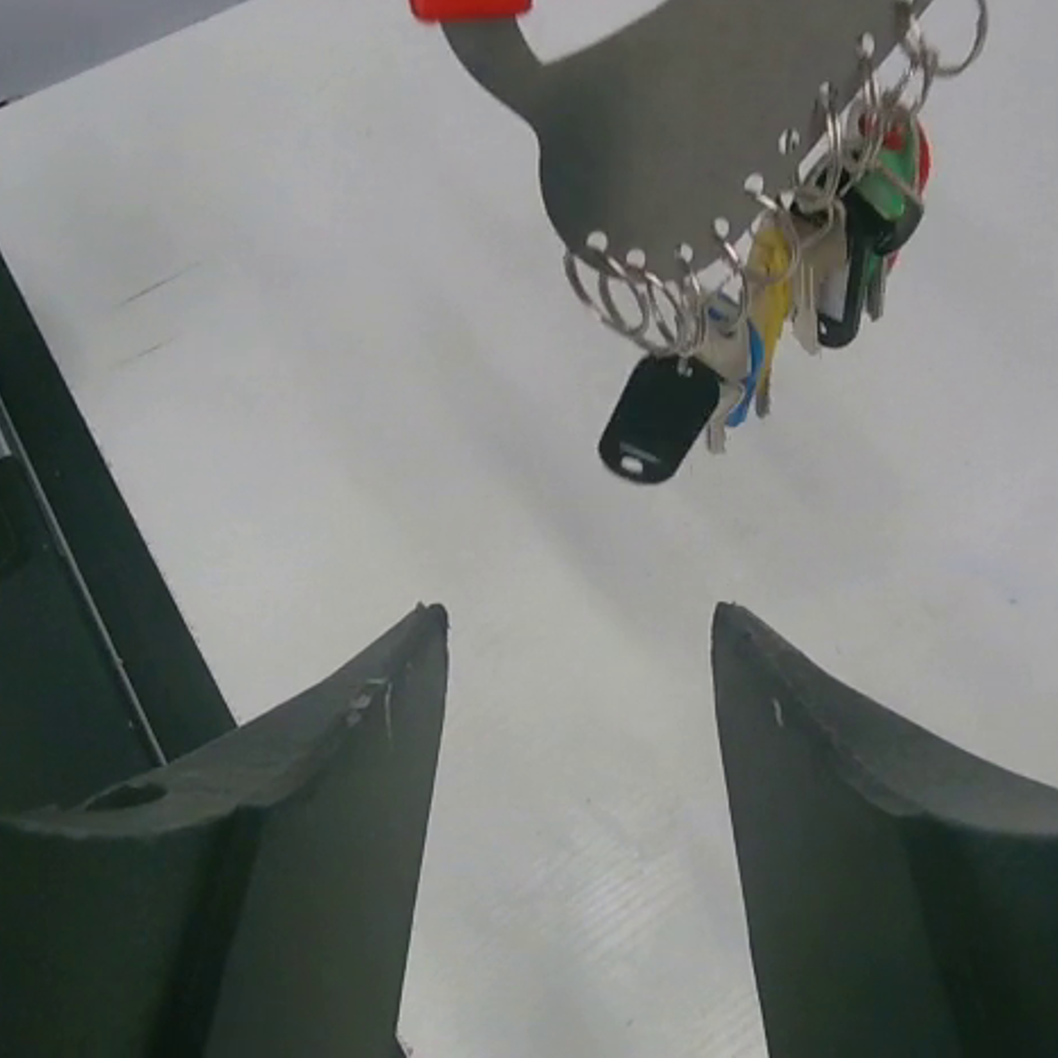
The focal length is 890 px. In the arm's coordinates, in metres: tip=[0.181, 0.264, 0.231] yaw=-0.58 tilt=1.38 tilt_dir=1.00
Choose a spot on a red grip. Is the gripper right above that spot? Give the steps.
Red grip: pixel (464, 3)
Where the gripper would land: (612, 839)
Gap right in the image ≈ -0.016 m
Gap up in the image ≈ 0.089 m
Image right, in the arm's axes = (cos(yaw), sin(yaw)) = (cos(-0.58), sin(-0.58)) = (0.836, -0.548)
Image up, in the arm's axes = (-sin(yaw), cos(yaw)) = (0.548, 0.836)
Move = gap right × image right + gap up × image up = -0.016 × (0.836, -0.548) + 0.089 × (0.548, 0.836) = (0.035, 0.083) m
Target = tip + move = (0.181, 0.264) + (0.035, 0.083) = (0.216, 0.347) m
Distance to move = √(0.035² + 0.083²) = 0.090 m
Lined up (within 0.02 m)? 0.090 ≥ 0.02, so no
